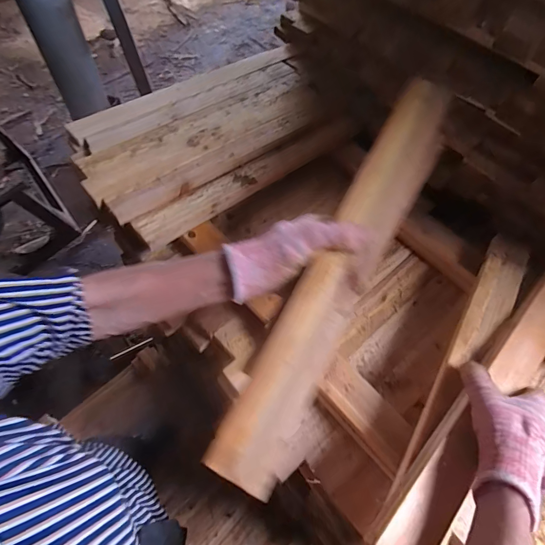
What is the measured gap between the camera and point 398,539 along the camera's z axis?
0.986ft

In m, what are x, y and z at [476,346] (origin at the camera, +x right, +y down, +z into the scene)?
(0.262, 0.095, 0.442)

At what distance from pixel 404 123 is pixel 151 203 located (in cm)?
38.3

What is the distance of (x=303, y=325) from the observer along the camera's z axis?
31.5 cm

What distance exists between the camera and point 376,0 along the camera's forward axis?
1.923 feet

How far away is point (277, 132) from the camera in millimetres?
651

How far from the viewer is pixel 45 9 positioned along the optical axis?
811mm

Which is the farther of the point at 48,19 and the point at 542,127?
the point at 48,19

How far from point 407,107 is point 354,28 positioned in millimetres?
347

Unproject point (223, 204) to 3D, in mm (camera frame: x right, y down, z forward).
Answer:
(-82, -114, 574)

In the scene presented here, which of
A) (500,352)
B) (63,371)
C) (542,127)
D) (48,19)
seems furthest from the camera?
(63,371)

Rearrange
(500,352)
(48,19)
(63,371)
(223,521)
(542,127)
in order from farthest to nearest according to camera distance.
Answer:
(63,371) → (223,521) → (48,19) → (542,127) → (500,352)

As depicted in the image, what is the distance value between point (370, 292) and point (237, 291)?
288 millimetres

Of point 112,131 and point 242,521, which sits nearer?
point 112,131

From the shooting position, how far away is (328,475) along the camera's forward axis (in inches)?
16.49

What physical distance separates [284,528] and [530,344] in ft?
3.39

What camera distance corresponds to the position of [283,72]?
2.520ft

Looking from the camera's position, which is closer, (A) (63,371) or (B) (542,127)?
(B) (542,127)

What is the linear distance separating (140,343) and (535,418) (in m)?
1.73

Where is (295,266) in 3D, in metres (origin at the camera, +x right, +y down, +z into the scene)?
(0.022, -0.006, 0.340)

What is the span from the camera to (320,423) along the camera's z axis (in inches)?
17.70

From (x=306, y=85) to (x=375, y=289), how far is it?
1.553ft

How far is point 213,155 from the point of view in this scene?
0.60 metres
